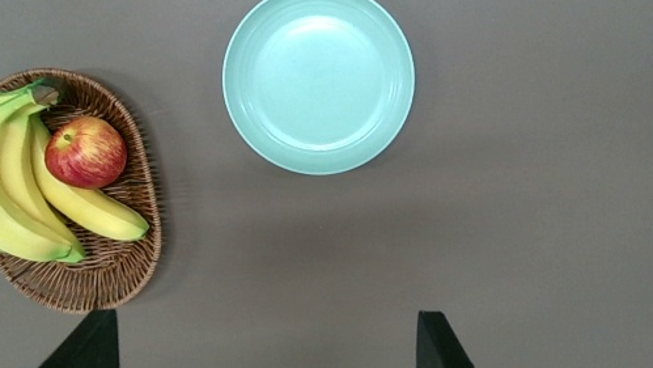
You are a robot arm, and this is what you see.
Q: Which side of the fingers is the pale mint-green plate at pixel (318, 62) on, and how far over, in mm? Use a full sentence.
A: Taken left-right from the claw, the pale mint-green plate is located 28 millimeters right.
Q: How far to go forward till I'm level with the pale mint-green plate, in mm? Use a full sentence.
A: The forward distance from the fingertips along the approach axis to the pale mint-green plate is 385 millimeters.
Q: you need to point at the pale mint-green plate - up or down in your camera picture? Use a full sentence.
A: In this camera frame, the fingers aim at the pale mint-green plate once they move up.
